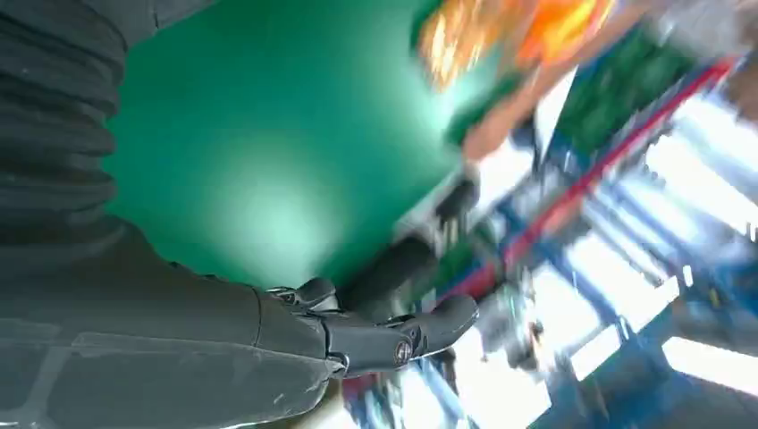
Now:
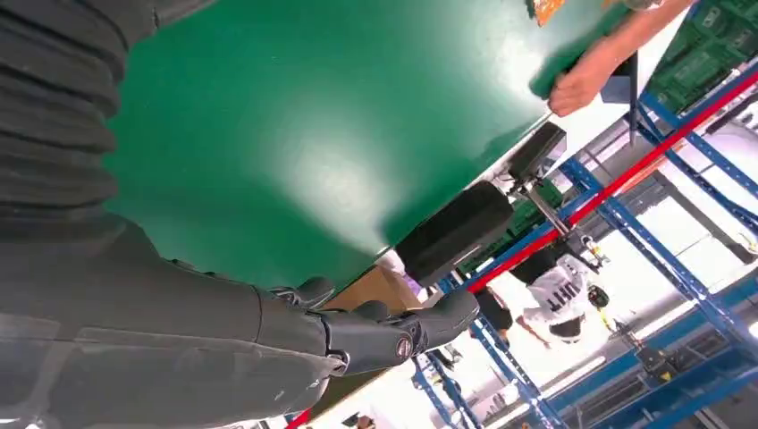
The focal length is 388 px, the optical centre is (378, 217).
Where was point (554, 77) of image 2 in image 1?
[464, 127]
